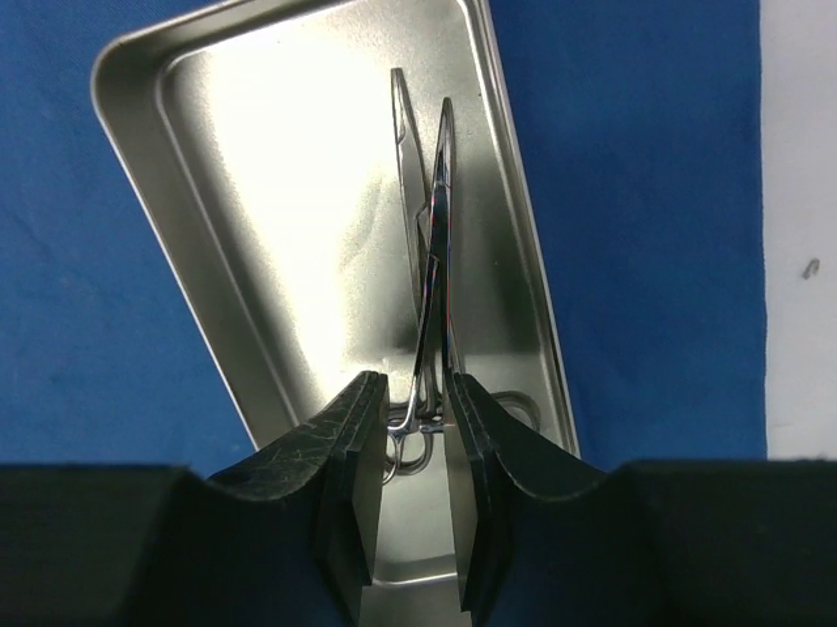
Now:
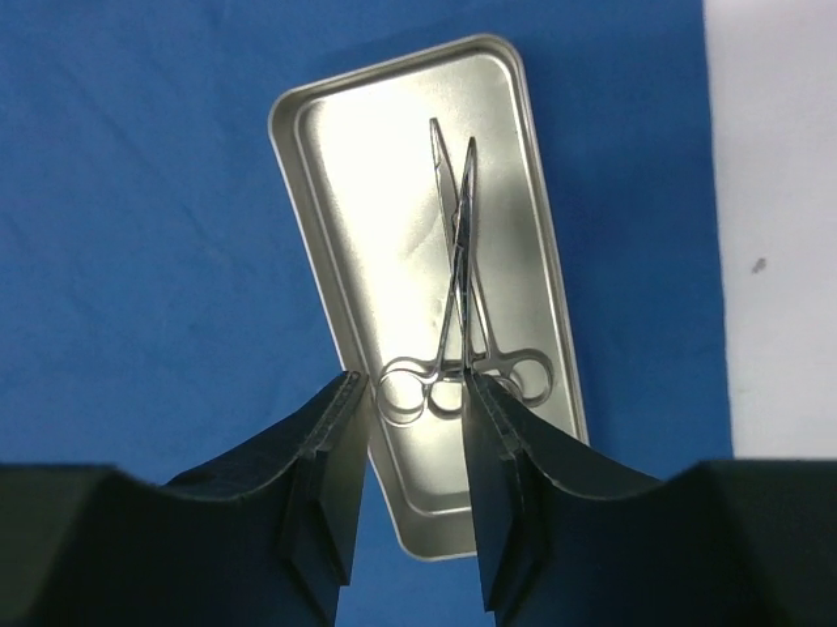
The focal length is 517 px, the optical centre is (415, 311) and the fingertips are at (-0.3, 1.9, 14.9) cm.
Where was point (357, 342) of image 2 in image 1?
[280, 391]
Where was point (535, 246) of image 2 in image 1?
[512, 254]
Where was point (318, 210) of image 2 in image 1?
[204, 214]
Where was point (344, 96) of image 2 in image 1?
[232, 43]
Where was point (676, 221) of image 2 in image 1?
[704, 213]
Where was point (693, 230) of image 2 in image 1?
[728, 225]
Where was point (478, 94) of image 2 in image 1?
[421, 39]
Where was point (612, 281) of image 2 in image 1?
[616, 297]
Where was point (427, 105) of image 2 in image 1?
[353, 56]
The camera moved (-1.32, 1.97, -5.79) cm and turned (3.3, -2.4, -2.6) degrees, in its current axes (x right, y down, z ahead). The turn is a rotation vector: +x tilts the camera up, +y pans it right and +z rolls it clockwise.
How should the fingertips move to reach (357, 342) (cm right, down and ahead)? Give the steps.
Match in image 1: (280, 391)
Lens distortion: small
Without the rotation = (280, 391) rotated by (-3.3, 2.4, 2.6) degrees = (297, 415)
Shift in y = 415 − 342 = 73 px
Pixels from centre = 415 − 311 = 104 px
Depth = (focal length × move down − pixels from centre × move ahead) ÷ shift = (517 × 1.97 − 104 × (-5.79)) ÷ 73 = (1018.49 − (-602.16)) ÷ 73 = 1620.65 ÷ 73 = 22.2 cm
Right of the camera = (x − centre x) × depth ÷ focal length = (357 − 415) × 22.2 ÷ 517 = -2.5 cm
Down from the camera = (y − centre y) × depth ÷ focal length = (342 − 311) × 22.2 ÷ 517 = 1.3 cm
From the fingertips = (right, down, depth) − fingertips = (-2.5, 1.3, 22.2) − (-0.3, 1.9, 14.9) = (-2.2, -0.6, 7.3) cm
Between the fingers? no
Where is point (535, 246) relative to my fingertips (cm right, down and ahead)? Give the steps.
Match in image 1: (512, 254)
Lens distortion: small
Without the rotation = (512, 254) rotated by (-3.3, 2.4, 2.6) degrees = (536, 289)
Shift in y = 289 − 246 = 43 px
Pixels from centre = 289 − 311 = -22 px
Depth = (focal length × move down − pixels from centre × move ahead) ÷ shift = (517 × 1.97 − (-22) × (-5.79)) ÷ 43 = (1018.49 − 127.38) ÷ 43 = 891.11 ÷ 43 = 20.7 cm
Right of the camera = (x − centre x) × depth ÷ focal length = (535 − 415) × 20.7 ÷ 517 = 4.8 cm
Down from the camera = (y − centre y) × depth ÷ focal length = (246 − 311) × 20.7 ÷ 517 = -2.6 cm
From the fingertips = (right, down, depth) − fingertips = (4.8, -2.6, 20.7) − (-0.3, 1.9, 14.9) = (5.1, -4.5, 5.8) cm
Between the fingers? no
